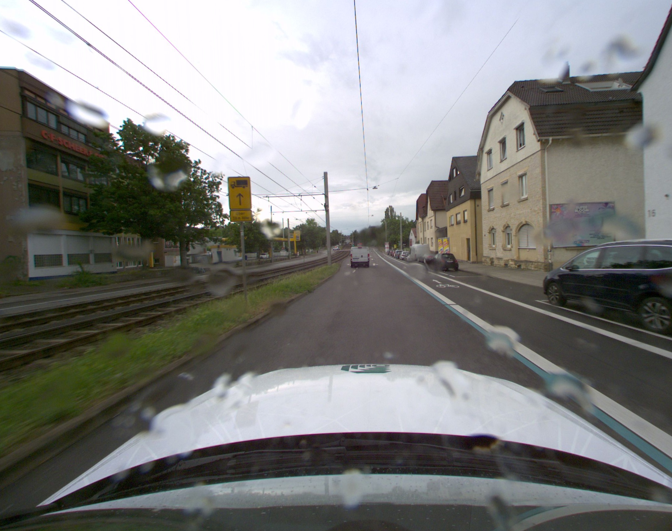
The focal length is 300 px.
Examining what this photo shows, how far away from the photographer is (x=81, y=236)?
3003 cm

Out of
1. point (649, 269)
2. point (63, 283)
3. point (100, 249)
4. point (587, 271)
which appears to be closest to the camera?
point (649, 269)

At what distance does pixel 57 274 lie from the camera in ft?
89.1

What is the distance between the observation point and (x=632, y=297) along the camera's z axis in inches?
214

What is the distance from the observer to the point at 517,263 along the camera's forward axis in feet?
65.2

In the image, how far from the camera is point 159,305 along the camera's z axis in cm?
1045

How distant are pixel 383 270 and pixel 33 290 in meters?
23.9

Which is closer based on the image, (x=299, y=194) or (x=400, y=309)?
(x=400, y=309)

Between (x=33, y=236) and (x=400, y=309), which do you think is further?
(x=33, y=236)

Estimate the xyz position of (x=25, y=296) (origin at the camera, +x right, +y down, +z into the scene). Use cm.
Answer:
(-1740, 167, 1854)

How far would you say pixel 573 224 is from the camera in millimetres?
16107

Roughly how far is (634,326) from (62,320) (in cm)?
1348

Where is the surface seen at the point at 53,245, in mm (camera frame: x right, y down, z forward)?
(-23361, -1754, 26957)

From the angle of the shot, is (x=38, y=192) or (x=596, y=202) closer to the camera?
(x=596, y=202)

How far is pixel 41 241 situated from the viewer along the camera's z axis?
25.8 metres

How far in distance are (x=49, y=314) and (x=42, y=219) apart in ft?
72.3

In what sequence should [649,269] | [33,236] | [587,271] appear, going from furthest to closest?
[33,236] → [587,271] → [649,269]

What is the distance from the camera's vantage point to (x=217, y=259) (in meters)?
57.4

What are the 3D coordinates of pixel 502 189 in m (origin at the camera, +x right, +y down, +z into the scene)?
(13.01, -5.80, 21.76)

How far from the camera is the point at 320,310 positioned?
8135mm

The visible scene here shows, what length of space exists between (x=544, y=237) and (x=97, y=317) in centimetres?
2069

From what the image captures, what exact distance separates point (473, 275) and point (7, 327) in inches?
784

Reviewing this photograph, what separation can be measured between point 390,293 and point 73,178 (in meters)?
38.1
